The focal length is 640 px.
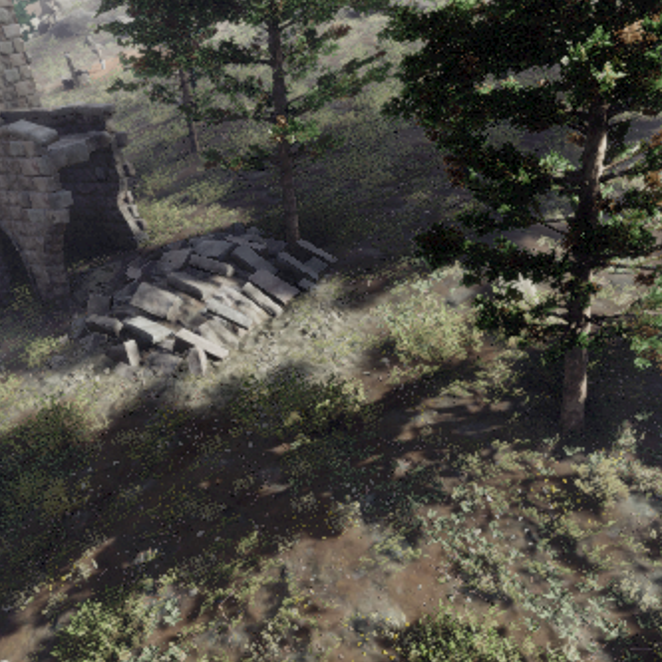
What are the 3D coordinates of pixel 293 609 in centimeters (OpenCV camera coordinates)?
(-55, 381, 839)

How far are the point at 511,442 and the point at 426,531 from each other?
2359mm

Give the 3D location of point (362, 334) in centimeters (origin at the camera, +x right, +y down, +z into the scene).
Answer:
(56, 15, 1359)

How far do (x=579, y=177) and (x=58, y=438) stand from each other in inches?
414

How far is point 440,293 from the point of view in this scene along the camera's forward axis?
14.7 m

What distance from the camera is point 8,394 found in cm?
1432

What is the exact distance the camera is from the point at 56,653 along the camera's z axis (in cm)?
822

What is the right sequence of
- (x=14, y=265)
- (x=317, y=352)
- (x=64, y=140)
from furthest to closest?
(x=14, y=265) → (x=64, y=140) → (x=317, y=352)

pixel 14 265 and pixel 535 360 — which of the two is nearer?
pixel 535 360

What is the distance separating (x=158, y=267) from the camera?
1667 centimetres

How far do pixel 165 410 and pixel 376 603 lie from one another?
616 cm

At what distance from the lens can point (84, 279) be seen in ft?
60.1

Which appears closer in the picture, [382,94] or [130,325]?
[130,325]

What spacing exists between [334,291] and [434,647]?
9.31 meters

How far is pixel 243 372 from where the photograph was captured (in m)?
13.4

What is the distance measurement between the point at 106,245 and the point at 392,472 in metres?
13.8

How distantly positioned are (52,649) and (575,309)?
8.96m

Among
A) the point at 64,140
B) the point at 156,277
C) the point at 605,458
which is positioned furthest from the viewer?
the point at 64,140

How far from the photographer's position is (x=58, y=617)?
8671 mm

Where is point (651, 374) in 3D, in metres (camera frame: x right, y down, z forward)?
(5.38, 0.84, 11.94)

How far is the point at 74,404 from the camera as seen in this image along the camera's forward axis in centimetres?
1308

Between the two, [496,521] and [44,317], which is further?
[44,317]

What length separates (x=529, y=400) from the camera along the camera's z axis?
11.4m
